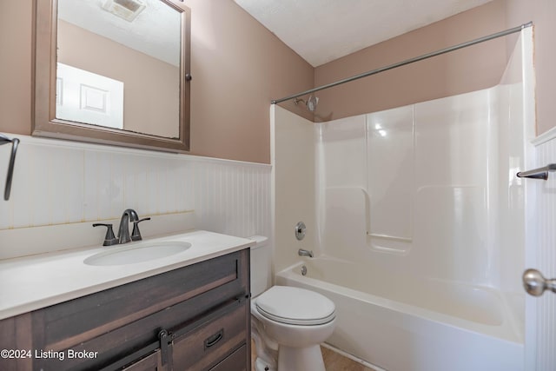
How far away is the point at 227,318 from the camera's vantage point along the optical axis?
2.98ft

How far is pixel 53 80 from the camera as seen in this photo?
2.77 ft

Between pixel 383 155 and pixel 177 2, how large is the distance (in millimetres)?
1901

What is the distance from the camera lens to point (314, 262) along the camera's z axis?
2318 mm

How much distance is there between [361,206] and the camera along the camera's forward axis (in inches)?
87.1

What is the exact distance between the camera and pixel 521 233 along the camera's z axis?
51.5 inches

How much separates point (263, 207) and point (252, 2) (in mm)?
1538

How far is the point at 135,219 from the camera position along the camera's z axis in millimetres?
1002

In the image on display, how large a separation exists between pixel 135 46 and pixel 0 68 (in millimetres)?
514

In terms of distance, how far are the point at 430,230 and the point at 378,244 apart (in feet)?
1.46

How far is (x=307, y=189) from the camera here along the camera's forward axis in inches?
94.4

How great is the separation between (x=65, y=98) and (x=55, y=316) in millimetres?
792

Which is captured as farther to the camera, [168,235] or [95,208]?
[168,235]

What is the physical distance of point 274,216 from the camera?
1.93 metres

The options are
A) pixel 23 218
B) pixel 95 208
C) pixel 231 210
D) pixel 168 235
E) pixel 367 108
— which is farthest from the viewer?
pixel 367 108

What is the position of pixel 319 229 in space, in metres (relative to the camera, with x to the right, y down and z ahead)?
(0.45, 0.48, 2.47)

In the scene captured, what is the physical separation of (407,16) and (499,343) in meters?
2.25

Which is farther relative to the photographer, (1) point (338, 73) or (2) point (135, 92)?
(1) point (338, 73)

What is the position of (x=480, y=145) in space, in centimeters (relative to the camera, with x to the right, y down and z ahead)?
(155, -30, 173)

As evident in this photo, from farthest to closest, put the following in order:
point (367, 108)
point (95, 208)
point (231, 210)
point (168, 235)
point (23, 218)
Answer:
point (367, 108), point (231, 210), point (168, 235), point (95, 208), point (23, 218)

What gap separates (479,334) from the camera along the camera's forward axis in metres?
1.14

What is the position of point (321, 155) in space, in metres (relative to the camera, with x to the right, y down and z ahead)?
(0.48, -0.33, 2.48)

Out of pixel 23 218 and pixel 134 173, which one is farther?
pixel 134 173
